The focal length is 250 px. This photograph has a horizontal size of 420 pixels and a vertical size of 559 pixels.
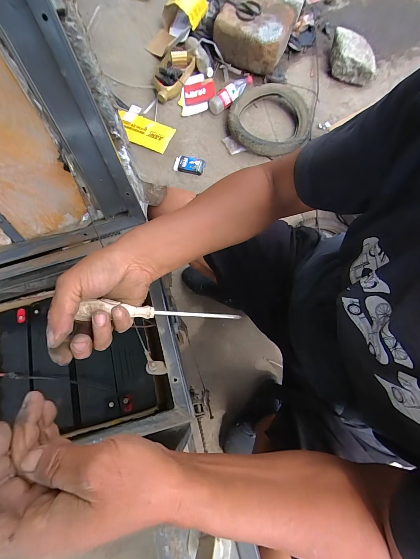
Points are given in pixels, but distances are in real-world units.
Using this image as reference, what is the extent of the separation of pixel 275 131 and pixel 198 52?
19.44 inches

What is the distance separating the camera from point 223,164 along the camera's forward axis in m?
1.090

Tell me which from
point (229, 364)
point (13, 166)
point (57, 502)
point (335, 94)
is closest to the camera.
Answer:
point (57, 502)

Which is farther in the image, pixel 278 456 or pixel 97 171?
pixel 97 171

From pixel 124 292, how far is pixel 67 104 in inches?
9.72

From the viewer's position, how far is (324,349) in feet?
1.378

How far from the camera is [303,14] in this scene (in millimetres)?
1078

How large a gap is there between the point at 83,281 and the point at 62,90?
0.240m

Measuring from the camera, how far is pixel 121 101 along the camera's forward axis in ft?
3.883

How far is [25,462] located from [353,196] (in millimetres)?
392

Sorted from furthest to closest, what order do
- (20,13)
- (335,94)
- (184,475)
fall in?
1. (335,94)
2. (20,13)
3. (184,475)

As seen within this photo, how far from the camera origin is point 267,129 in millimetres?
1103

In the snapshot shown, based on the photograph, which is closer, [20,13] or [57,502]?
[57,502]

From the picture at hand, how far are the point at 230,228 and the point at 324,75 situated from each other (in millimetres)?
1153

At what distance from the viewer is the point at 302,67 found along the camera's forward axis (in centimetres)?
109.5

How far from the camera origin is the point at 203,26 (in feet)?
3.626

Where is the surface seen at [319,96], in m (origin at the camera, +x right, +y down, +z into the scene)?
(0.455, -0.761, 1.055)

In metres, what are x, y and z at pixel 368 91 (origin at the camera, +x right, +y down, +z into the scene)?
(0.649, -0.773, 1.041)

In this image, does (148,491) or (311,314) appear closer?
(148,491)

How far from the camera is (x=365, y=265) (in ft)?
0.996

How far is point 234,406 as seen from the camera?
2.873ft

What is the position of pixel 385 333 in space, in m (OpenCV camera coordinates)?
(0.187, 0.058, 0.270)

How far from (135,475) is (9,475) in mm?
99
